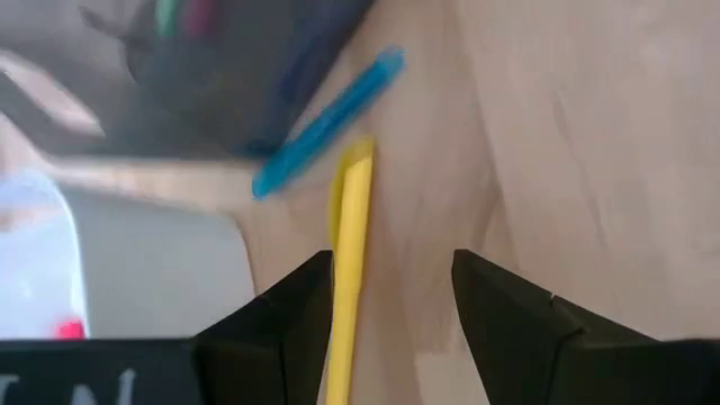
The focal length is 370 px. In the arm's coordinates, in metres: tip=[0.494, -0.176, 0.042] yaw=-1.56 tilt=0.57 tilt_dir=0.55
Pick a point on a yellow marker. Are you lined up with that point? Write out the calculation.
Yellow marker: pixel (350, 259)
Going straight down, the gripper lands at: (420, 264)
Offset right in the image ≈ -0.028 m
Offset up in the image ≈ 0.003 m
Image right, in the arm's axes = (cos(yaw), sin(yaw)) = (cos(-1.56), sin(-1.56)) = (0.011, -1.000)
Image up, in the arm's axes = (-sin(yaw), cos(yaw)) = (1.000, 0.011)
Move = offset right · image right + offset up · image up = -0.028 · (0.011, -1.000) + 0.003 · (1.000, 0.011) = (0.003, 0.028) m
Target = tip + move = (0.494, -0.176) + (0.003, 0.028) = (0.497, -0.148) m
Length of the move = √(0.003² + 0.028²) = 0.028 m
Lined up (within 0.02 m)? 0.028 ≥ 0.02, so no
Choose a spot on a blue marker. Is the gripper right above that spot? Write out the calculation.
Blue marker: pixel (326, 124)
Going straight down, the gripper lands at: (420, 264)
Offset right in the image ≈ -0.037 m
Offset up in the image ≈ 0.060 m
Image right, in the arm's axes = (cos(yaw), sin(yaw)) = (cos(-1.56), sin(-1.56)) = (0.011, -1.000)
Image up, in the arm's axes = (-sin(yaw), cos(yaw)) = (1.000, 0.011)
Move = offset right · image right + offset up · image up = -0.037 · (0.011, -1.000) + 0.060 · (1.000, 0.011) = (0.060, 0.038) m
Target = tip + move = (0.494, -0.176) + (0.060, 0.038) = (0.554, -0.138) m
Length of the move = √(0.060² + 0.038²) = 0.071 m
Lined up (within 0.02 m)? 0.071 ≥ 0.02, so no
